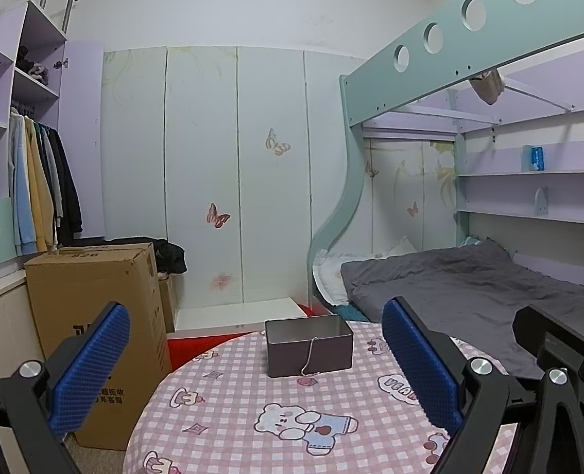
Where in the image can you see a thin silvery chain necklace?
(311, 344)

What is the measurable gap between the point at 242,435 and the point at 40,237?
111.7 centimetres

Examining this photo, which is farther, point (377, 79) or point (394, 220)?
point (394, 220)

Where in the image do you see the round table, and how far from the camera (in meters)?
(233, 469), 0.286 meters

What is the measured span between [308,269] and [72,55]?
1.82 meters

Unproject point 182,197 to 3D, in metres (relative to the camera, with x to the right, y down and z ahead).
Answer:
(-0.571, -0.203, 1.585)

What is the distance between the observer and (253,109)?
162.7 centimetres

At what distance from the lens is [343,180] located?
1.81 meters

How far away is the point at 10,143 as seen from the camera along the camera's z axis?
0.83 m

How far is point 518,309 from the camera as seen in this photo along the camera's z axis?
3.276 feet

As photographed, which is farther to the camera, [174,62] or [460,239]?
[460,239]

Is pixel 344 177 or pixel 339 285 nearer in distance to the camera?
pixel 339 285

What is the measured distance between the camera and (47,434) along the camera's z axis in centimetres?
4.2

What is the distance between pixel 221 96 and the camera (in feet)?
5.16

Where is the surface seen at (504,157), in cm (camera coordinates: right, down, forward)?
(133.8, -45.2, 161.3)

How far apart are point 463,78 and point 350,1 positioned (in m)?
1.40

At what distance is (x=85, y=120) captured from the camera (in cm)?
131.4

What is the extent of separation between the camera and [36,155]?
95.7 centimetres

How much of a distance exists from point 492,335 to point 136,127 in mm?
1845
